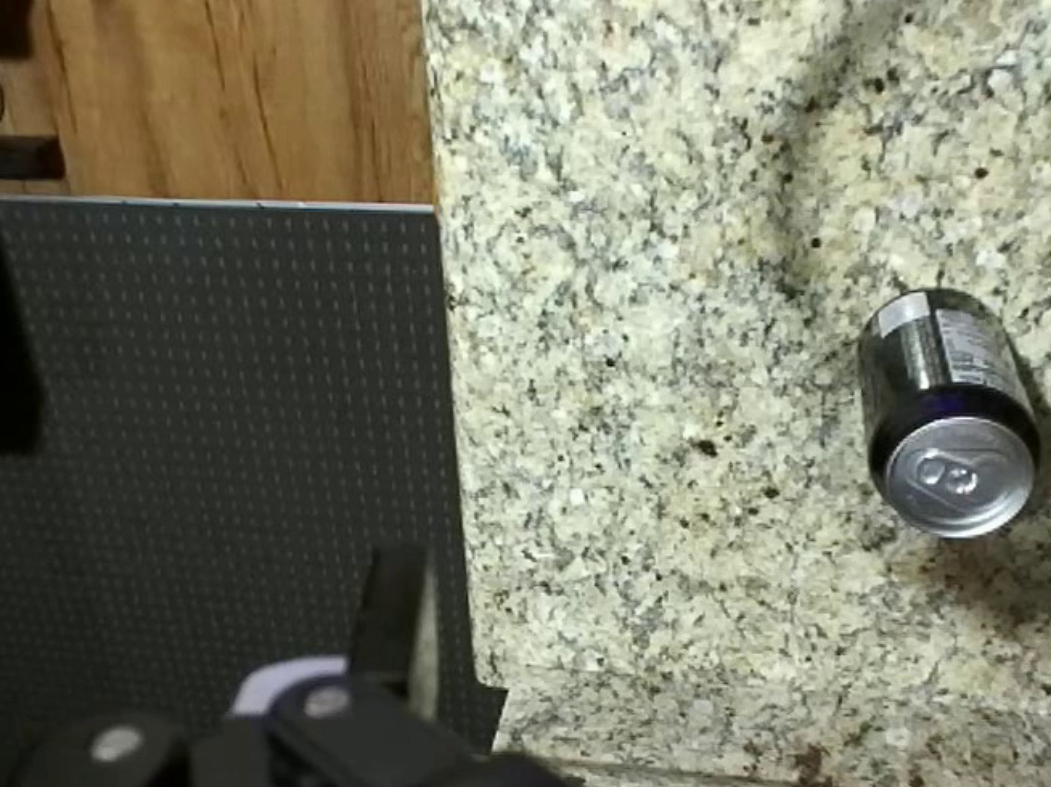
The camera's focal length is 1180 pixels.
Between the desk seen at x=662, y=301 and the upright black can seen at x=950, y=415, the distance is 0.166 m.
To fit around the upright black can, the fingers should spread 0.067 m.
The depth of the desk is 0.565 m.
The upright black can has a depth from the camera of 0.444 m.
